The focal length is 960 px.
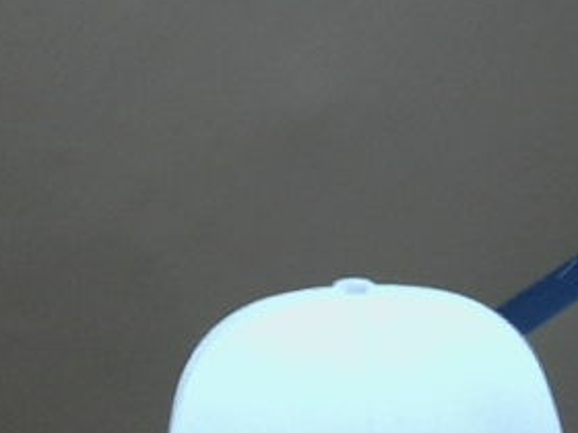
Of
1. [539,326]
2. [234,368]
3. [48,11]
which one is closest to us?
[234,368]

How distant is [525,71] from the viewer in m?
0.229

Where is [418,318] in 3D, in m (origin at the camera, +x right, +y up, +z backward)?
(0.018, -0.014, -0.135)

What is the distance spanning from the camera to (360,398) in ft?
0.422

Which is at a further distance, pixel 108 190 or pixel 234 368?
pixel 108 190

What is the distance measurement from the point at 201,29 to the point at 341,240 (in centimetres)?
5.9

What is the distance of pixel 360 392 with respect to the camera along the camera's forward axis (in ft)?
0.422

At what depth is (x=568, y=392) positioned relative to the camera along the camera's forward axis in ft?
0.791

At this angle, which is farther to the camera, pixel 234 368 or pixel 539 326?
pixel 539 326

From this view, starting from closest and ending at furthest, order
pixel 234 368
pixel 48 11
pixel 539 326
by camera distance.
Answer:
pixel 234 368
pixel 48 11
pixel 539 326

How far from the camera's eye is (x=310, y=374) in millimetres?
130

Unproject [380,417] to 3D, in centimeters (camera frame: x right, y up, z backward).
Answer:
(1.2, -2.6, -12.8)

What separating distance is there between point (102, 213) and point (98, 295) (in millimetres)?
19

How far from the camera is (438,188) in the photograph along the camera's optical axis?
22.9 centimetres

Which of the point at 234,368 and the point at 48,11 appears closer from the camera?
the point at 234,368

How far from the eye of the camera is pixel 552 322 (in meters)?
0.238

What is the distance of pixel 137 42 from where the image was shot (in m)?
0.215

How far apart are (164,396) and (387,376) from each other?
0.105m

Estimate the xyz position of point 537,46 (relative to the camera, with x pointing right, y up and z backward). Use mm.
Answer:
(60, 41, -229)

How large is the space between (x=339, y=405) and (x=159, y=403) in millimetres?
104

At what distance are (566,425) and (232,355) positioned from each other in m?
0.136

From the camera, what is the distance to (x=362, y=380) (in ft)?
0.425
